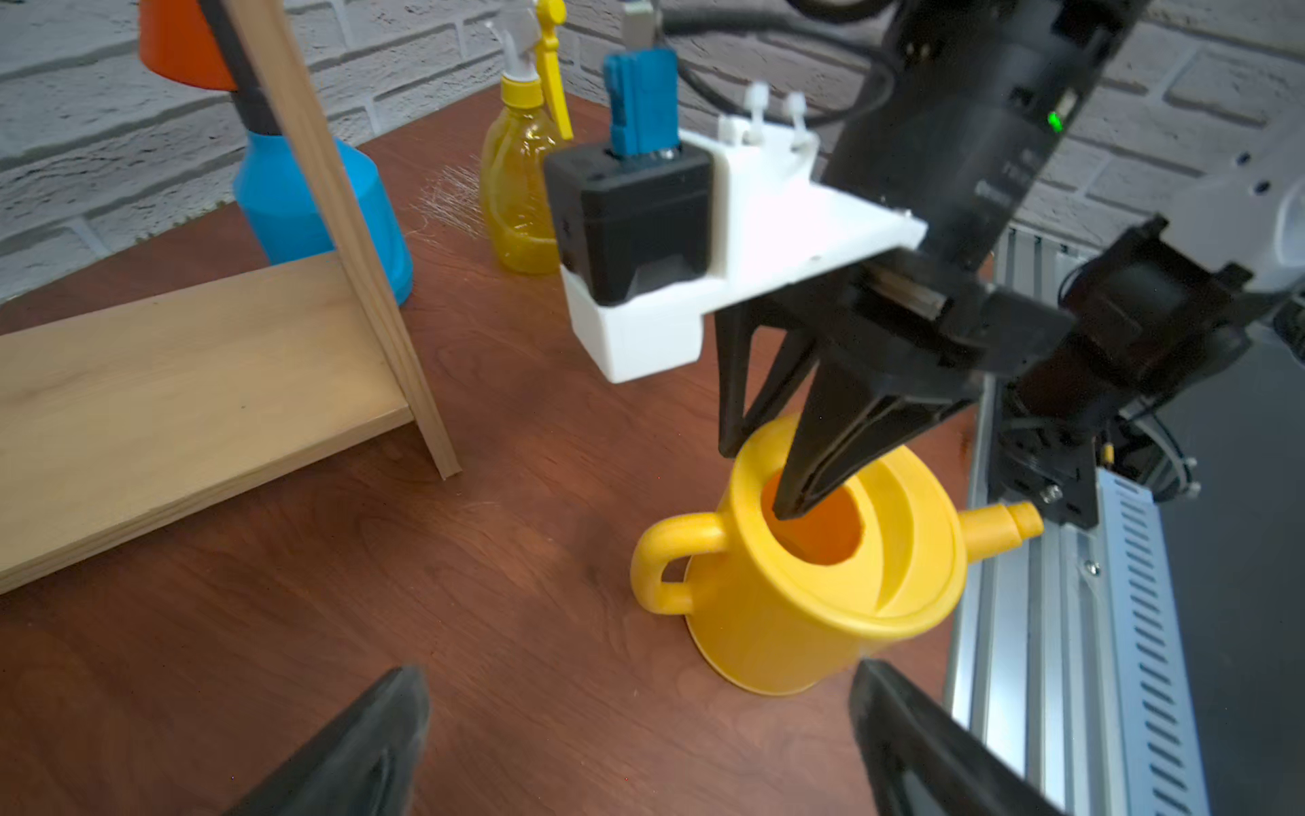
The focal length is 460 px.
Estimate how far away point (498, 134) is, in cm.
35.4
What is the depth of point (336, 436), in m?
0.229
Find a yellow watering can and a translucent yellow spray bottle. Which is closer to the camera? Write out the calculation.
Yellow watering can: pixel (795, 596), depth ≈ 16.9 cm
Translucent yellow spray bottle: pixel (523, 137), depth ≈ 34.8 cm
Depths: 16.9 < 34.8
Closer: yellow watering can
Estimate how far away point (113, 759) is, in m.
0.208
